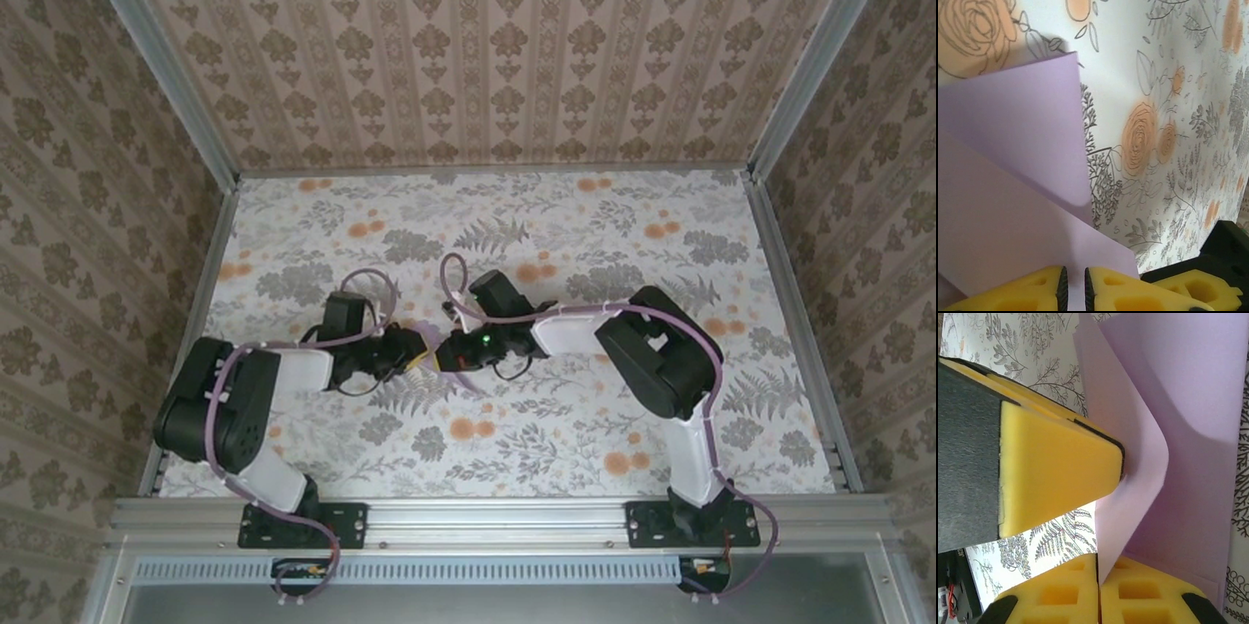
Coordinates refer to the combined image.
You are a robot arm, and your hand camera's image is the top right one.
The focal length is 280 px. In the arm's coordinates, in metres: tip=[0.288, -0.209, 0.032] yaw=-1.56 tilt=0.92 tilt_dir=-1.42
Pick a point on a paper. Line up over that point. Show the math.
Paper: pixel (966, 189)
Where the gripper would land: (1061, 271)
Gap right in the picture ≈ -0.027 m
Gap up in the picture ≈ 0.037 m
Picture right, in the arm's axes = (cos(yaw), sin(yaw)) = (cos(-1.56), sin(-1.56)) = (0.011, -1.000)
Picture up, in the arm's axes = (-sin(yaw), cos(yaw)) = (1.000, 0.011)
Move = gap right × picture right + gap up × picture up = -0.027 × (0.011, -1.000) + 0.037 × (1.000, 0.011) = (0.037, 0.027) m
Goal = tip + move = (0.288, -0.209) + (0.037, 0.027) = (0.325, -0.182) m
Distance to move = √(0.037² + 0.027²) = 0.046 m
Lined up already (within 0.02 m)? 0.046 ≥ 0.02, so no
